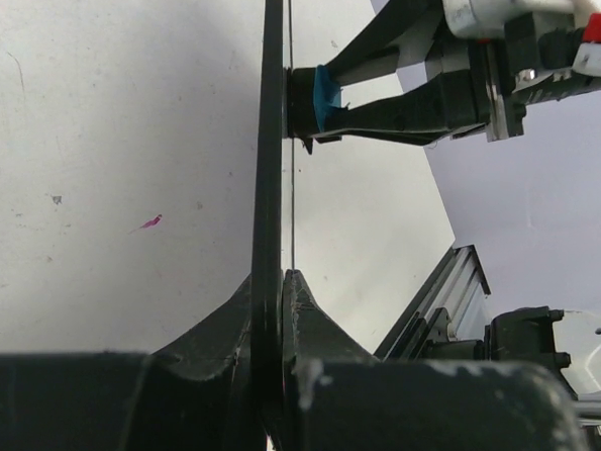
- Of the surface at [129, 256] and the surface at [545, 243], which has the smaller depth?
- The surface at [129, 256], I think.
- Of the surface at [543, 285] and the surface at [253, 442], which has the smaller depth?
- The surface at [253, 442], I think.
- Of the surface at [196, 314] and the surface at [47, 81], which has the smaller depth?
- The surface at [47, 81], I think.
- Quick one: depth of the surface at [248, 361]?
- It's about 3.2 inches away.
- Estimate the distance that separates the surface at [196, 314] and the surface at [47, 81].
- Around 6.2 inches.
